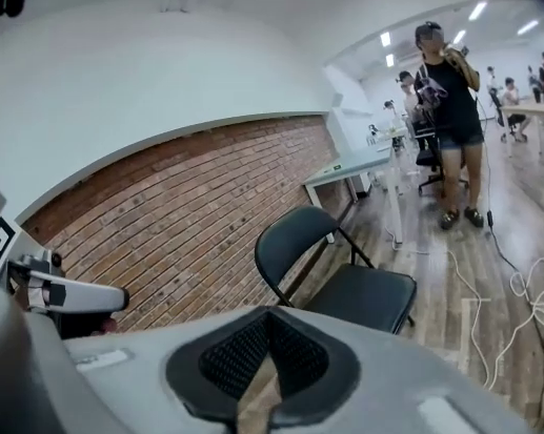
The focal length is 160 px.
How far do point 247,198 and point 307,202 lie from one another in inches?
27.91

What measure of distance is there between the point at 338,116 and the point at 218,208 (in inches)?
90.58

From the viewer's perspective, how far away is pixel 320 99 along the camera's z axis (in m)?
1.953

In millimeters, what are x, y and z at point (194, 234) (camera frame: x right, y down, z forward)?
(-440, 98, 839)

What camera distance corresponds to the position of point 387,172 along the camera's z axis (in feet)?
3.311

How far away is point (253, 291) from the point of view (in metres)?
1.034

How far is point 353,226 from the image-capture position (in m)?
1.816

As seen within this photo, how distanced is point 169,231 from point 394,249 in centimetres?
166.2

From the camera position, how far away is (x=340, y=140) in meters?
2.199

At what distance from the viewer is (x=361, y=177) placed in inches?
91.12

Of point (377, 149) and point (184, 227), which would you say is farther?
point (377, 149)

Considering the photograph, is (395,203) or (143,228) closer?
(143,228)

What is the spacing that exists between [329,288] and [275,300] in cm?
61.5

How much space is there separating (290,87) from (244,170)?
1.213m

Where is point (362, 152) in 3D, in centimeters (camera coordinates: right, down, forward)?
(100.1, -72.3, 158.2)

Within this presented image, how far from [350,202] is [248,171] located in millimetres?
1857

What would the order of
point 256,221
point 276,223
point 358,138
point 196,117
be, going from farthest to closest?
point 358,138, point 256,221, point 196,117, point 276,223

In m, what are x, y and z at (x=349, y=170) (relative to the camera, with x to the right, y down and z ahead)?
(0.620, -0.375, 1.183)

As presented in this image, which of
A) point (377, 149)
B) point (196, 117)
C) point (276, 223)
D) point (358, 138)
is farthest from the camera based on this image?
point (358, 138)

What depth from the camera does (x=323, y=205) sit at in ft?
5.823

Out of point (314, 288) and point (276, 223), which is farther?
point (314, 288)

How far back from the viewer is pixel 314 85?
1918 millimetres

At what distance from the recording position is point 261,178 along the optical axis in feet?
4.017
